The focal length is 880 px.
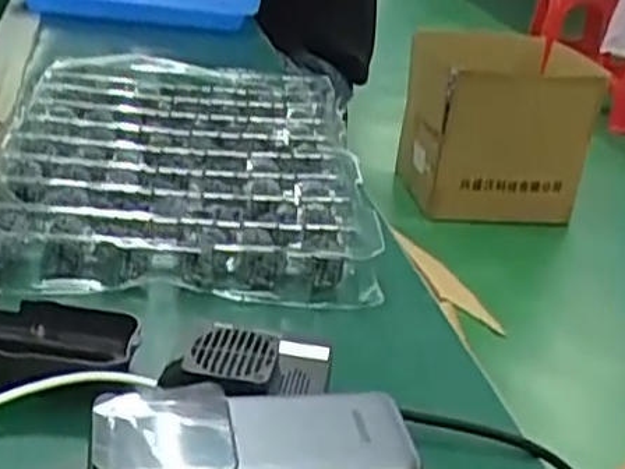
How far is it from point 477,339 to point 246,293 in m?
1.390

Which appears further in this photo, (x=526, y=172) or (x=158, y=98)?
(x=526, y=172)

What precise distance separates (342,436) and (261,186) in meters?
0.308

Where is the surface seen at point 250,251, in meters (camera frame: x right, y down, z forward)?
(-0.038, 0.011, 0.538)

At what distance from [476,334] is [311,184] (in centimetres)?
128.6

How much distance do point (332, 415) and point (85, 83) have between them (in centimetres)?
50.9

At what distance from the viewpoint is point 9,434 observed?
0.400m

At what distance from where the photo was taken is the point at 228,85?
80.6cm

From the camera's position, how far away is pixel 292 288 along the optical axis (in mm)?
553

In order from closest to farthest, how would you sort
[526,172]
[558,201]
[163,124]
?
[163,124] < [526,172] < [558,201]

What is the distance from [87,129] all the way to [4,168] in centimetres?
9.0

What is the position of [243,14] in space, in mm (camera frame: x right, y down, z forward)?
(-86, -272, 1086)

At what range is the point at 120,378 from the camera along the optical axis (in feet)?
1.361

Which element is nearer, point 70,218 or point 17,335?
point 17,335

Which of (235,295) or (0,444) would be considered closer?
(0,444)

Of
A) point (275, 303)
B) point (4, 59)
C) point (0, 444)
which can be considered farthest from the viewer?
point (4, 59)

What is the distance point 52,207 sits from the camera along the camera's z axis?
22.07 inches

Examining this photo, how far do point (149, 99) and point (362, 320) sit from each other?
1.090 feet

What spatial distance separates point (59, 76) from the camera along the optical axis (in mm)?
779

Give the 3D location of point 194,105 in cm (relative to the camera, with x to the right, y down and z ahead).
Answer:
(-10.3, -11.2, 76.2)

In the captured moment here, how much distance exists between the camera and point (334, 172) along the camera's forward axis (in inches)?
26.45

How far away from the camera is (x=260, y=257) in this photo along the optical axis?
21.53 inches

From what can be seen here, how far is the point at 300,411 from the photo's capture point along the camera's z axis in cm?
36.4
